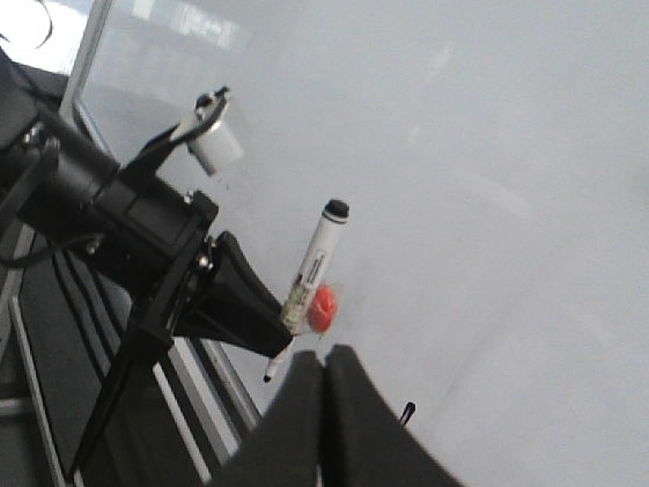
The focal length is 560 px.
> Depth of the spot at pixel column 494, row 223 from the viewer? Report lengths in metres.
Looks like 0.347 metres.
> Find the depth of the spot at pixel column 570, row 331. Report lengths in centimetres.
Roughly 31.0 centimetres from the viewpoint.
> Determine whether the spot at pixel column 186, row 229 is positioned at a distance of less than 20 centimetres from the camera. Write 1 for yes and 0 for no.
0
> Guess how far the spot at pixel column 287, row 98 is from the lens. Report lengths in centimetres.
50.6 centimetres or so.
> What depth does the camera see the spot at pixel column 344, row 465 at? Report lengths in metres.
Looks like 0.074 metres.
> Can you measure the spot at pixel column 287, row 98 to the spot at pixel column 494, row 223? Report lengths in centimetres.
Straight line: 24.1 centimetres.
